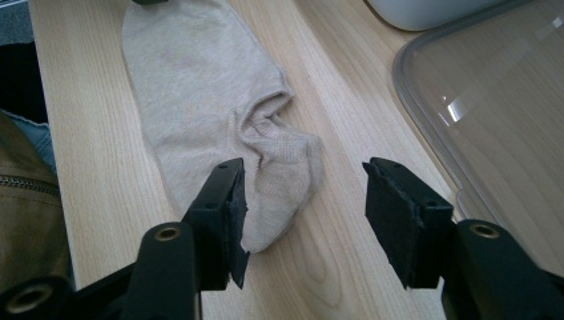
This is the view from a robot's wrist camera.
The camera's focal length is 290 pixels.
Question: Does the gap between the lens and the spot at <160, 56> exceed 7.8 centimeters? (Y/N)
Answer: Y

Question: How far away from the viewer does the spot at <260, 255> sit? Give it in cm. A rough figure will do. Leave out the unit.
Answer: 15

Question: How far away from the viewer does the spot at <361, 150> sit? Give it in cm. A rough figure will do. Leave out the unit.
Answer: 17

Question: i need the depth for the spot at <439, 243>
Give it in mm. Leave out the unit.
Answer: 68

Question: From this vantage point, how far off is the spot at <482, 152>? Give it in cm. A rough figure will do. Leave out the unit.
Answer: 17

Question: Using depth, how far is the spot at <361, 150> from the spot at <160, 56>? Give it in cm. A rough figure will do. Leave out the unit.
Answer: 14

